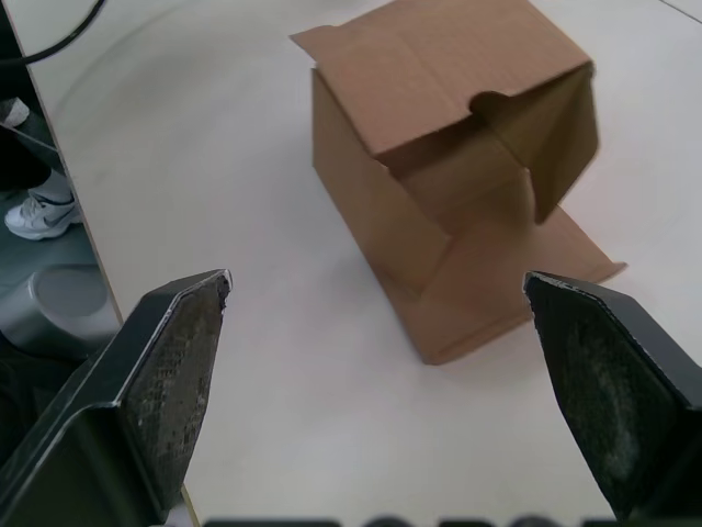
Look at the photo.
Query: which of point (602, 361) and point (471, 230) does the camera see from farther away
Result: Point (471, 230).
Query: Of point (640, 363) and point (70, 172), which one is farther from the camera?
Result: Point (70, 172).
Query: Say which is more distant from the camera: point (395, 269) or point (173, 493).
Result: Point (395, 269).
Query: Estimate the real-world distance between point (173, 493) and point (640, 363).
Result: About 8cm.
